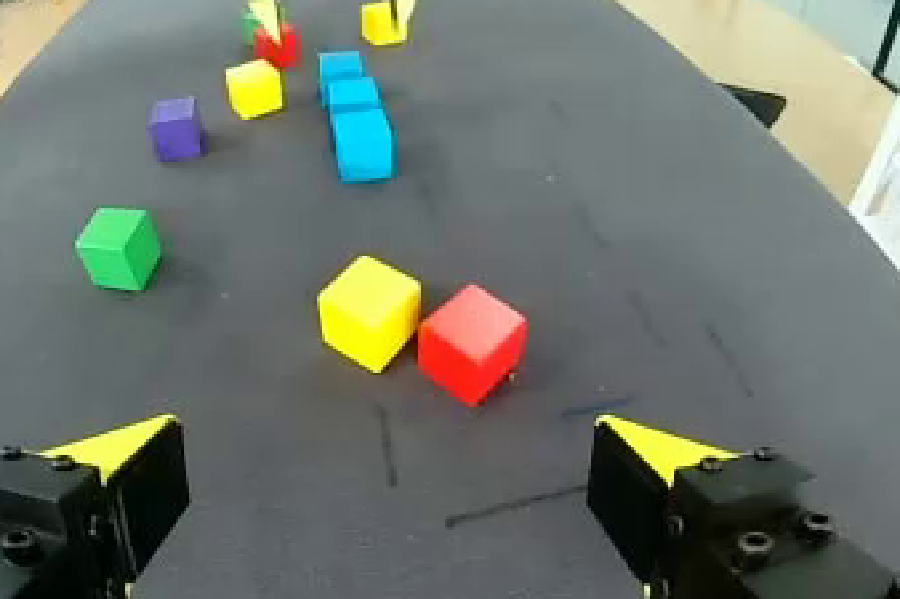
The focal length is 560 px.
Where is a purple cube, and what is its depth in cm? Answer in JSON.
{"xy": [174, 126], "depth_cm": 33.0}
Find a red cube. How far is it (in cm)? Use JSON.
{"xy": [472, 339], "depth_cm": 20.3}
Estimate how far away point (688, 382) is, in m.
0.22
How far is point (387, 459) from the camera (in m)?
0.20
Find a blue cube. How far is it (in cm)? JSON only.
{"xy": [358, 129], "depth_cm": 31.7}
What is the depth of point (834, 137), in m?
1.98
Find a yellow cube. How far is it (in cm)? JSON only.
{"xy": [371, 307], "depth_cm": 21.5}
